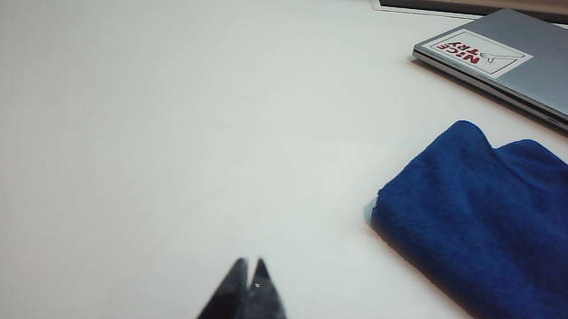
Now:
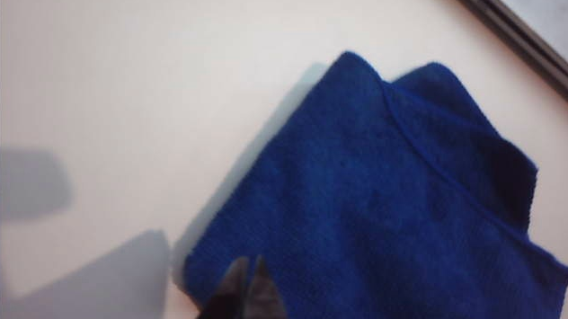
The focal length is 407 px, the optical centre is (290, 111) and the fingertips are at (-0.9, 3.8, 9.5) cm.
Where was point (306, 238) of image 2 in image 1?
[446, 196]
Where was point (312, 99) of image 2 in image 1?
[438, 137]
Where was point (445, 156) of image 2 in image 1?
[543, 185]
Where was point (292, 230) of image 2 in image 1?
[436, 188]
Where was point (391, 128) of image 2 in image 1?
[496, 162]
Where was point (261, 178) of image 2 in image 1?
[413, 166]
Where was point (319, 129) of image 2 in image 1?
[446, 145]
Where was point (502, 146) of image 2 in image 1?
out of view
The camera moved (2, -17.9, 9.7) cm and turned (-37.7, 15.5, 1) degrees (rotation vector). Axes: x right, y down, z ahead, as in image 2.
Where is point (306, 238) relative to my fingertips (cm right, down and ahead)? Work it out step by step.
Match in image 1: (446, 196)
Lens distortion: small
With the camera's turn undone = (446, 196) rotated by (37.7, -15.5, -1) degrees = (332, -87)
Shift in y = -87 - 238 = -325 px
Pixels from centre = -87 - 111 = -198 px
Depth = (focal length × move down - pixels from centre × move ahead) / shift = (407 × (-17.9) - (-198) × 9.7) / (-325) = (-7285.3 - (-1920.6)) / (-325) = -5364.7 / (-325) = 16.5 cm
Right of the camera = (x - centre x) × depth / focal length = (306 - 290) × 16.5 / 407 = 0.6 cm
Down from the camera = (y - centre y) × depth / focal length = (238 - 111) × 16.5 / 407 = 5.1 cm
Offset = (right, down, depth) - fingertips = (0.6, 5.1, 16.5) - (-0.9, 3.8, 9.5) = (1.5, 1.3, 7.0) cm
Would the fingertips close on that exact spot? no
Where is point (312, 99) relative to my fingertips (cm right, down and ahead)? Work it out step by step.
Match in image 1: (438, 137)
Lens distortion: small
With the camera's turn undone = (438, 137) rotated by (37.7, -15.5, -1) degrees = (333, -159)
Shift in y = -159 - 99 = -258 px
Pixels from centre = -159 - 111 = -270 px
Depth = (focal length × move down - pixels from centre × move ahead) / shift = (407 × (-17.9) - (-270) × 9.7) / (-258) = (-7285.3 - (-2619)) / (-258) = -4666.3 / (-258) = 18.1 cm
Right of the camera = (x - centre x) × depth / focal length = (312 - 290) × 18.1 / 407 = 1.0 cm
Down from the camera = (y - centre y) × depth / focal length = (99 - 111) × 18.1 / 407 = -0.5 cm
Offset = (right, down, depth) - fingertips = (1.0, -0.5, 18.1) - (-0.9, 3.8, 9.5) = (1.9, -4.3, 8.6) cm
Would the fingertips close on that exact spot? no
